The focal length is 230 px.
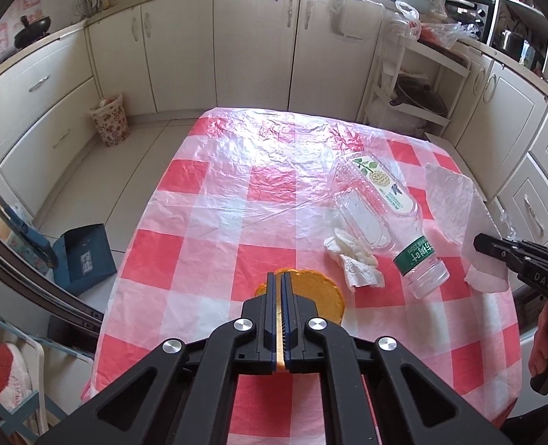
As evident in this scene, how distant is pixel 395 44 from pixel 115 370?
1133 mm

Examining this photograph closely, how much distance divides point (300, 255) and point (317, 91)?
39.92 inches

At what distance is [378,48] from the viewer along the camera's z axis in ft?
2.346

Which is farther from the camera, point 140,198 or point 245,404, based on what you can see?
point 140,198

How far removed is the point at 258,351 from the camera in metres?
0.068

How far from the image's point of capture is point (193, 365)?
2.37 inches

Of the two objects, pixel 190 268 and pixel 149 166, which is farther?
pixel 149 166

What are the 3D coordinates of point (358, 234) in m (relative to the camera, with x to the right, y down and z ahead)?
(0.086, 0.012, 0.221)

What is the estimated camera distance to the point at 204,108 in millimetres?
1060

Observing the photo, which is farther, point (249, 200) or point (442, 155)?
point (442, 155)

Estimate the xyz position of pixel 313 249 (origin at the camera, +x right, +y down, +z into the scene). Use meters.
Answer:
(0.037, 0.026, 0.213)

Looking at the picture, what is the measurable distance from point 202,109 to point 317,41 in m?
0.679

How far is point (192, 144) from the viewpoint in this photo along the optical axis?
29.3cm

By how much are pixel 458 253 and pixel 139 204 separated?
934mm

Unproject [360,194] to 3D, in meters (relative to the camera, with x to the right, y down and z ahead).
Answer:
(0.081, -0.026, 0.201)

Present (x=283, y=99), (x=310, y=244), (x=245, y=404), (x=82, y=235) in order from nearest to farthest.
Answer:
(x=245, y=404), (x=310, y=244), (x=82, y=235), (x=283, y=99)

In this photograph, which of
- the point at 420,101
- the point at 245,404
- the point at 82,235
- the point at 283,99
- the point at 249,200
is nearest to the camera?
the point at 245,404

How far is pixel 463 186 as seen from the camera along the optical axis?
0.161 metres

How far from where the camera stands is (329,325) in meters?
0.075

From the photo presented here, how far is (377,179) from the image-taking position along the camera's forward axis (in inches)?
7.86

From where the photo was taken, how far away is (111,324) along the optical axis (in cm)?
14.6

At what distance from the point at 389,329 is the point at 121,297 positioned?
0.792ft

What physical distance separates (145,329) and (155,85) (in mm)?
1226
